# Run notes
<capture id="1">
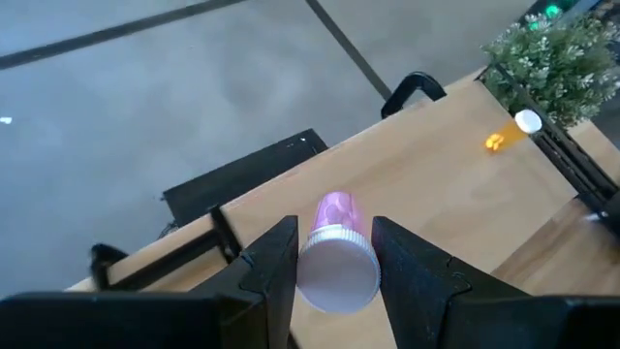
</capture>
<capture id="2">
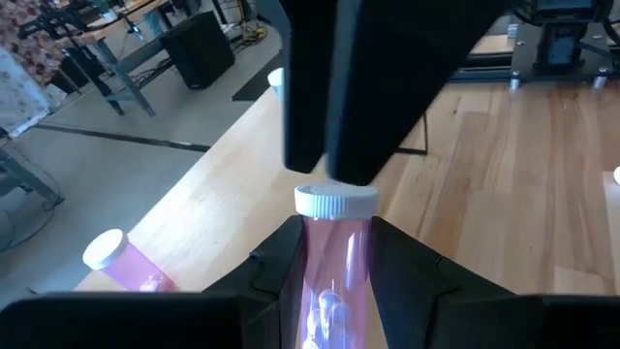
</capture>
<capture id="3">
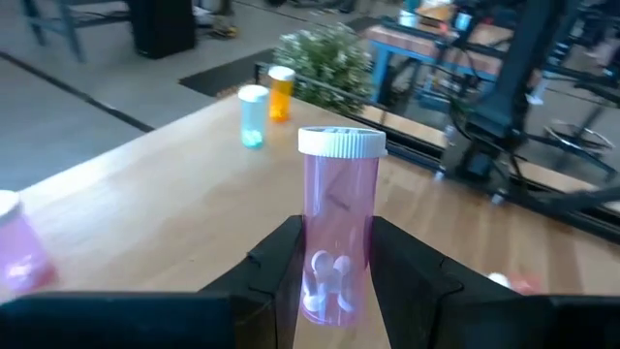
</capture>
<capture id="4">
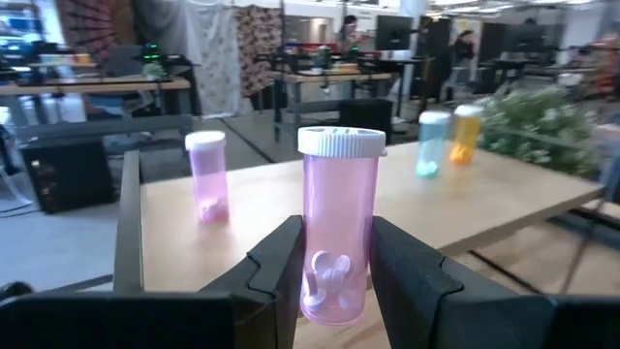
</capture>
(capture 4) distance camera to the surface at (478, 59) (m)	4.8
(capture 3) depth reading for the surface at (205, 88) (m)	2.7
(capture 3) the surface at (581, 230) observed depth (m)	0.5
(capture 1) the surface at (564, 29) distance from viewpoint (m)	0.4
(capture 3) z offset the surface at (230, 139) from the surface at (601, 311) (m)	0.3
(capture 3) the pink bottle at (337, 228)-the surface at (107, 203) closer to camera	pink bottle at (337, 228)
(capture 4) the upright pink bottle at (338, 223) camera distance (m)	0.1
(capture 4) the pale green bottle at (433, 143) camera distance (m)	0.3
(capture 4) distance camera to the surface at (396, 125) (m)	4.1
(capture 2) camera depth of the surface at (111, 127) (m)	3.3
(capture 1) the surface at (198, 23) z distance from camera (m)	1.6
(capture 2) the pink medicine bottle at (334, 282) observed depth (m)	0.1
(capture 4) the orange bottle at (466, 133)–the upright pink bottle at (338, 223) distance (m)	0.3
